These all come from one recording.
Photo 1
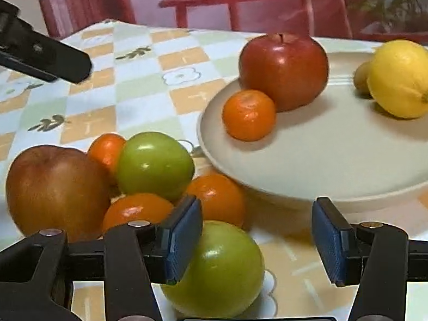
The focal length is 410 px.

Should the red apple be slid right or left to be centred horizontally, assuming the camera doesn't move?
Left.
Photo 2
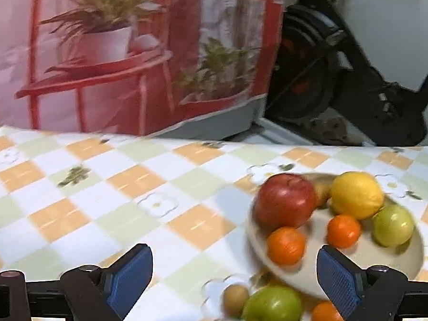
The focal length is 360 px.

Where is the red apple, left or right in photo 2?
Right.
